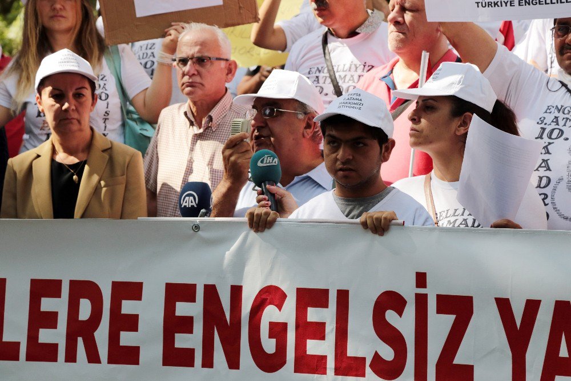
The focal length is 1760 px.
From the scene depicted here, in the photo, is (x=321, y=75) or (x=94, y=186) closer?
(x=94, y=186)

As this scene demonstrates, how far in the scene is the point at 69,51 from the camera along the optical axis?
10.2 metres

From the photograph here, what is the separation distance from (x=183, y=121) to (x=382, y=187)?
10.9 ft

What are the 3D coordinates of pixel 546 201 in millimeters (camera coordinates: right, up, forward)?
(1344, -54, 9031)

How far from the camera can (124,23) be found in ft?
36.3

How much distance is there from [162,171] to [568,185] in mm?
2962

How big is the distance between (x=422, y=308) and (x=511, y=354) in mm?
426

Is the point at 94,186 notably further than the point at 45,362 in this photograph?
Yes

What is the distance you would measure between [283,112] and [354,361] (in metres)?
2.97

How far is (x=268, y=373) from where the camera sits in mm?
7277

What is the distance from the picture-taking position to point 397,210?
25.8 feet

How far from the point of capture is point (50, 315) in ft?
25.5

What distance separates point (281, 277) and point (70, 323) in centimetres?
99

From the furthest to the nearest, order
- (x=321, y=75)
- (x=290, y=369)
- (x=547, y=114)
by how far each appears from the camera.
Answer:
(x=321, y=75) → (x=547, y=114) → (x=290, y=369)

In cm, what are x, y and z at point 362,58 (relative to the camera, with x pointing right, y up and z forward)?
(50, 84, 1124)

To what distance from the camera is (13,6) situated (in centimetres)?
2734

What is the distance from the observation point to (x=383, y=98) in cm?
1042

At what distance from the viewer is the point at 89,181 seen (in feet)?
31.4

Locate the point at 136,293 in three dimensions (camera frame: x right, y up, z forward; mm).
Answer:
(-652, -447, 7660)

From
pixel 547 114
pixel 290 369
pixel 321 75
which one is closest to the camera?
pixel 290 369

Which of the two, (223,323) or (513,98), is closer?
(223,323)

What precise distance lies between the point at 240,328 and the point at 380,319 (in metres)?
0.63

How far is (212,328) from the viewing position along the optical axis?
748cm
